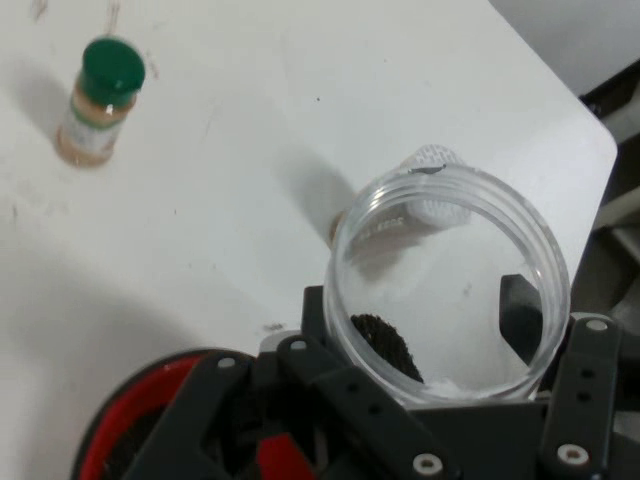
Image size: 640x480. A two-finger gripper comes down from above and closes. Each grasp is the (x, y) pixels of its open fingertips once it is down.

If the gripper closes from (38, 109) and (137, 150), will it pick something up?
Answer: No

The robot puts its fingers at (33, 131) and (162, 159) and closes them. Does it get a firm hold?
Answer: No

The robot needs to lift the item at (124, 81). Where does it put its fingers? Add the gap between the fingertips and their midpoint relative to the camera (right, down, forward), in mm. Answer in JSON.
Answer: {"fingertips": [[56, 69], [150, 111]], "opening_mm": 59, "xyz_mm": [-135, -93, 383]}

